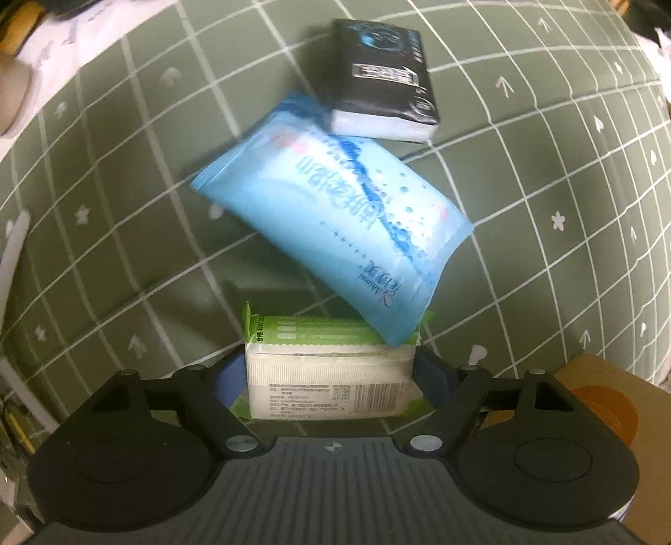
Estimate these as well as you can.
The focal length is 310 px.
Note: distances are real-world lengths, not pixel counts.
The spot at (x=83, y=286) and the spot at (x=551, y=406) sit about 25.2 centimetres from each other.
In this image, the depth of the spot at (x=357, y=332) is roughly 13.4 centimetres.
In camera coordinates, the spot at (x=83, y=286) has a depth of 16.0 centimetres.
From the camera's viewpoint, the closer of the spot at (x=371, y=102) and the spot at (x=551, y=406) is the spot at (x=551, y=406).
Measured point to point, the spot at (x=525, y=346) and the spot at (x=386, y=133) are 15.7 centimetres apart.
